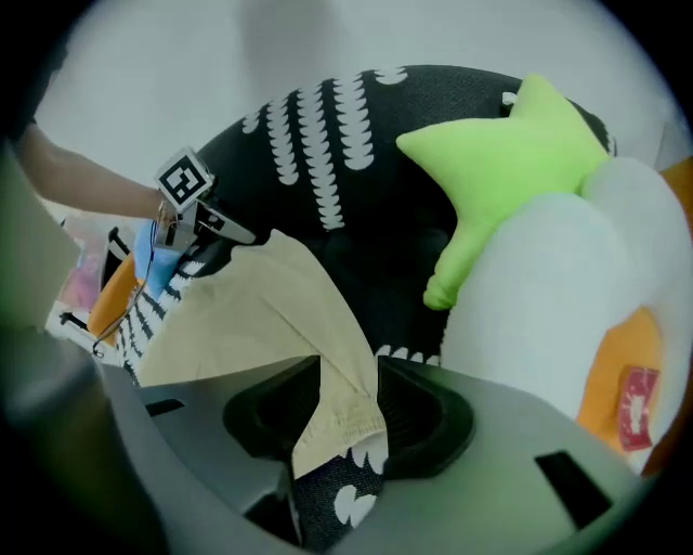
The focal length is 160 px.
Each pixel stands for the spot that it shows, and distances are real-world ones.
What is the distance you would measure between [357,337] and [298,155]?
0.976 feet

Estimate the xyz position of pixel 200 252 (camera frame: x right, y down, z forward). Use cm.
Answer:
(-46.1, -8.3, 40.7)

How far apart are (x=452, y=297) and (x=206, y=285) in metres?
0.414

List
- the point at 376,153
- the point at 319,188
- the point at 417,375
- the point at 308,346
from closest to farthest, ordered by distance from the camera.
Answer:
the point at 417,375, the point at 308,346, the point at 376,153, the point at 319,188

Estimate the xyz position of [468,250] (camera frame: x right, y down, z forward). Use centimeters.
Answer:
(11.4, -2.6, 13.4)

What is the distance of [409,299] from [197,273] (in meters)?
0.497

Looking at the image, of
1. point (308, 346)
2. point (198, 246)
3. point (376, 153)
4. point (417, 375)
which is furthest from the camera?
point (198, 246)

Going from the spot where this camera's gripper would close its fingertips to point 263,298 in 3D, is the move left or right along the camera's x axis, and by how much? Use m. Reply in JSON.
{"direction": "left", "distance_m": 0.120}

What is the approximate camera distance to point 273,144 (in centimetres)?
23.2

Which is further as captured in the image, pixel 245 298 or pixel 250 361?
pixel 245 298

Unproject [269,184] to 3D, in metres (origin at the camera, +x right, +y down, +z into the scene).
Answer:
(-0.158, -0.187, 0.282)

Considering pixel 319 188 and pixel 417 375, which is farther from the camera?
pixel 319 188

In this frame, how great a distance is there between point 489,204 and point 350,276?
18.5 cm

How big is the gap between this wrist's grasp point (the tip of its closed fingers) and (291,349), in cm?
10.0

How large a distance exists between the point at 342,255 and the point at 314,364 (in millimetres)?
201

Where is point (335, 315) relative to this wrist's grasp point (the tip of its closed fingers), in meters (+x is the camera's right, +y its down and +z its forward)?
(-0.009, -0.008, 0.088)

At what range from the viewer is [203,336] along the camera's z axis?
0.207 meters

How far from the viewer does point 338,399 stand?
134mm

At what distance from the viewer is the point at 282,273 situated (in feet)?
0.830

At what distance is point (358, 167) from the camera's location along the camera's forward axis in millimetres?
226

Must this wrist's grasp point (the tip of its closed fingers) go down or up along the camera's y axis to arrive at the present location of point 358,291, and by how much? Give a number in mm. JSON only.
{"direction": "up", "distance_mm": 37}

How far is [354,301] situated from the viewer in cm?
20.4

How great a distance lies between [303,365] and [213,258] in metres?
0.448

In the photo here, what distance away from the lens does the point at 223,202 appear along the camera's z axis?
0.250 meters

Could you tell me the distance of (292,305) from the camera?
0.217 metres

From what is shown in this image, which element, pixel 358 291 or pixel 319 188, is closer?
pixel 358 291

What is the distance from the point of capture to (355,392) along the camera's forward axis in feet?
0.439
